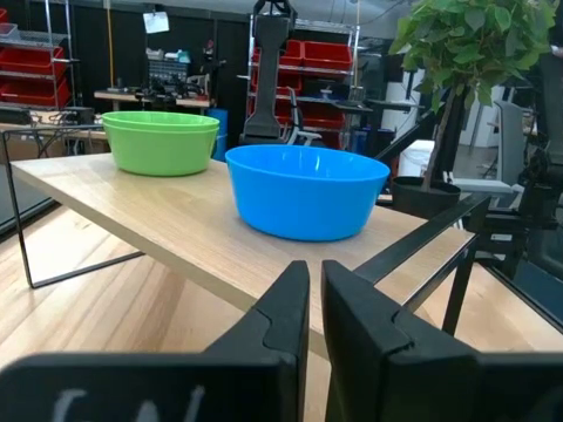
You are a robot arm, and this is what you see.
Question: How much does the wrist need to advance for the fingertips to be even with the blue bowl seen at [306, 188]? (in cm) No need to be exact.
Answer: 12

Question: How far to go forward till I'm level with the green bowl seen at [153, 152]? (in cm) No need to be exact.
Answer: 26

Question: The green bowl seen at [153, 152] - right of the hand or not? Return a boolean.
Answer: False

